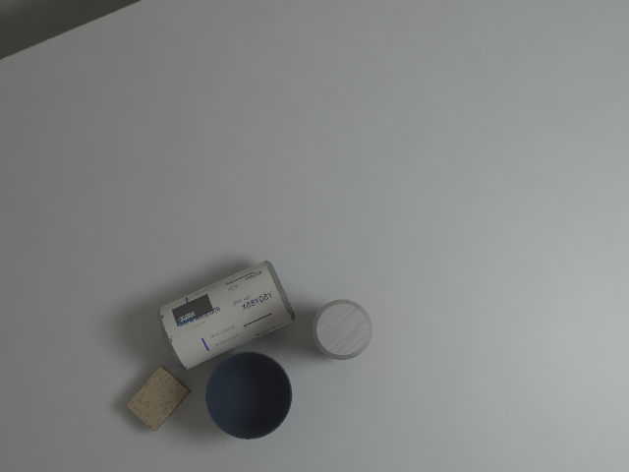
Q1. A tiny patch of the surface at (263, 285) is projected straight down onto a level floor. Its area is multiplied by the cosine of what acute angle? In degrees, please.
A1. 14 degrees

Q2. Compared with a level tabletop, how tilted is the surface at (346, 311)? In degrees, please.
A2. 0 degrees

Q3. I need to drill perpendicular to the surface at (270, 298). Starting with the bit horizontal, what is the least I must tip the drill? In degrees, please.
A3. 79 degrees

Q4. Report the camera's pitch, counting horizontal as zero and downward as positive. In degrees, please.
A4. 83 degrees

